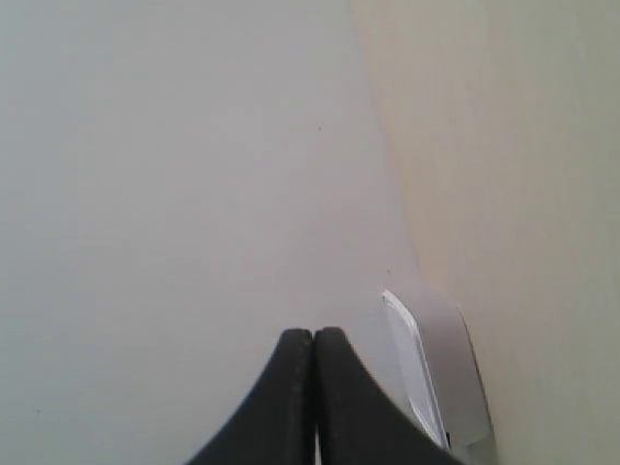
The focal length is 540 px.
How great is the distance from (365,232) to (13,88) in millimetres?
449

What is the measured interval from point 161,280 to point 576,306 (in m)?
0.470

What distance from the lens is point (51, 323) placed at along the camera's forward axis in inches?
25.79

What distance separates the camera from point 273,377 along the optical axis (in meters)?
0.094

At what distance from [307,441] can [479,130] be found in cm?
38.5

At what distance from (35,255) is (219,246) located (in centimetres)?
21.2

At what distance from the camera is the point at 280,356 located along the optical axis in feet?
0.336

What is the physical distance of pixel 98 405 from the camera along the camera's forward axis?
2.240 ft

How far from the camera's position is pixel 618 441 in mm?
382

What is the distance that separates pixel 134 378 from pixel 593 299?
0.539 metres

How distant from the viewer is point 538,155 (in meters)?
0.361

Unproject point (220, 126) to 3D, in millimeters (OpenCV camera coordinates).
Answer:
(-108, -128, 651)

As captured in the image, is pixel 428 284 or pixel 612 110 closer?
pixel 612 110

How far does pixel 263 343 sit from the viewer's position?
712mm

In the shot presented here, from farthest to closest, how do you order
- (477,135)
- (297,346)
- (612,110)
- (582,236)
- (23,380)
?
1. (23,380)
2. (477,135)
3. (582,236)
4. (612,110)
5. (297,346)

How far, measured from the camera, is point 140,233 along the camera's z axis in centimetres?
65.6

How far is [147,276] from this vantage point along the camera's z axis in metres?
0.667

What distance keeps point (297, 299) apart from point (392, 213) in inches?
6.67

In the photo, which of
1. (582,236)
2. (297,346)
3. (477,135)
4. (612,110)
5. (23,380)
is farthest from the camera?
(23,380)

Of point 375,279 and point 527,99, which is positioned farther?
point 375,279

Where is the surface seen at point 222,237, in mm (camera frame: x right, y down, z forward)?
(-109, 7, 676)

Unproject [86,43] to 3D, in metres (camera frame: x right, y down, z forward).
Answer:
(-0.253, -0.214, 0.609)

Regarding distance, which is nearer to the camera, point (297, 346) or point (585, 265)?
point (297, 346)
